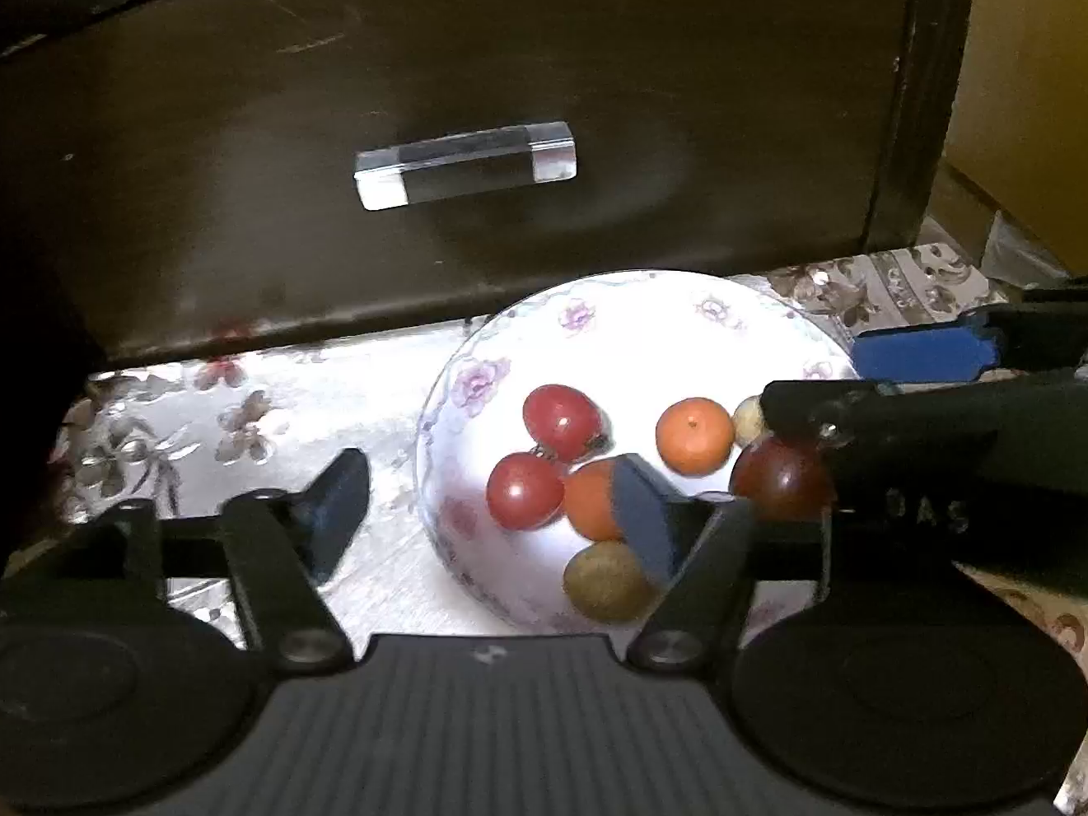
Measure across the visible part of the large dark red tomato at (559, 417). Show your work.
True size ~ 3.2 cm
Edges: (533, 390), (591, 449)
Apparent size = sqrt((591 - 533)**2 + (449 - 390)**2) = 83 px
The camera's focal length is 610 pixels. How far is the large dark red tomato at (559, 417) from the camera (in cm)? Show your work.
Distance = focal length * true size / apparent size = 610 * 3.2 / 83 = 23.5 cm
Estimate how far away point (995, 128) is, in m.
0.581
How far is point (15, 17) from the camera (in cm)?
17.5
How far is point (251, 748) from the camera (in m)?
0.043
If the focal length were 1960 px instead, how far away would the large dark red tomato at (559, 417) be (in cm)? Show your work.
Distance = focal length * true size / apparent size = 1960 * 3.2 / 83 = 75.6 cm
